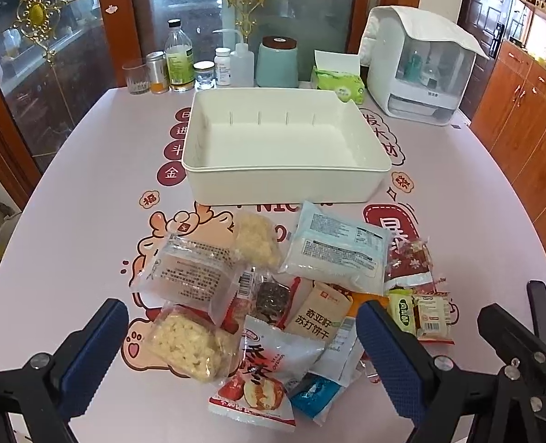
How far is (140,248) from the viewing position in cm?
37.9

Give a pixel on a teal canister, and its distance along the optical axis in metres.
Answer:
(278, 61), 0.619 metres

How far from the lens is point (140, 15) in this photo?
55.5cm

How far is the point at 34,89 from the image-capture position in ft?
2.173

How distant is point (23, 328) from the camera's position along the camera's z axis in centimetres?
27.0

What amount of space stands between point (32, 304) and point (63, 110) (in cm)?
81.9

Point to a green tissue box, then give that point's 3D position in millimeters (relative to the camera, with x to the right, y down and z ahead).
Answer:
[337,80], at (173, -356, 645)

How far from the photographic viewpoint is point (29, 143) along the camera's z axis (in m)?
0.825

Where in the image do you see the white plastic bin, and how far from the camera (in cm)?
(284, 151), 53.2 cm

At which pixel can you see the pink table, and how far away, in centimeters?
(66,234), 37.7 centimeters

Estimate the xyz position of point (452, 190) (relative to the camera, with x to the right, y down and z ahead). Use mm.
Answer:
(392, -67, 524)

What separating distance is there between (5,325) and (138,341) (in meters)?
0.241

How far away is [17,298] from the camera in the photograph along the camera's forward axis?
0.963 feet

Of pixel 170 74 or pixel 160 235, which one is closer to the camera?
pixel 160 235

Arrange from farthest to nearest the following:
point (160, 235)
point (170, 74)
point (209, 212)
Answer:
point (170, 74) > point (209, 212) > point (160, 235)

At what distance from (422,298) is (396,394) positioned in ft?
1.089

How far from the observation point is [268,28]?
0.648 metres

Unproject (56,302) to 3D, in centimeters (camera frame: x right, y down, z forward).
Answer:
(-30.5, 11.7, 30.7)

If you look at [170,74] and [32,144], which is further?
[32,144]

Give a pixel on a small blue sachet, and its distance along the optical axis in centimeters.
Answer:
(310, 392), 26.8 centimeters

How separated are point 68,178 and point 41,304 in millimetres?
272

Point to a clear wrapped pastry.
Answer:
(190, 275)

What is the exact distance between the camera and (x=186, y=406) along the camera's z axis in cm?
25.9
